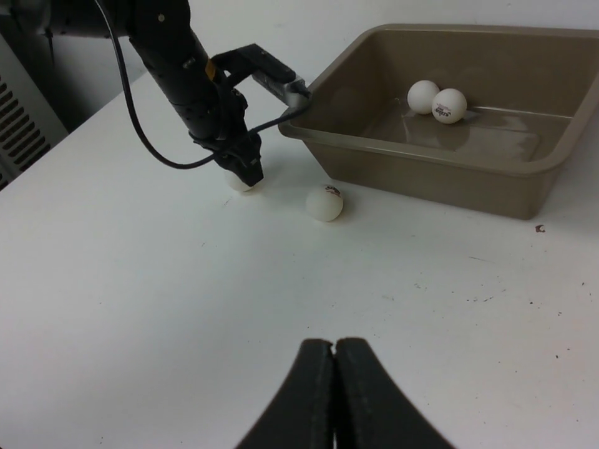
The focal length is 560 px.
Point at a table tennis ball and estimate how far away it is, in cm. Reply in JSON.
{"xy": [423, 91], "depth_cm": 69.2}
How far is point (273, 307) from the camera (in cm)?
55.7
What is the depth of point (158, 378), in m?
0.54
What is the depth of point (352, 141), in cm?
56.0
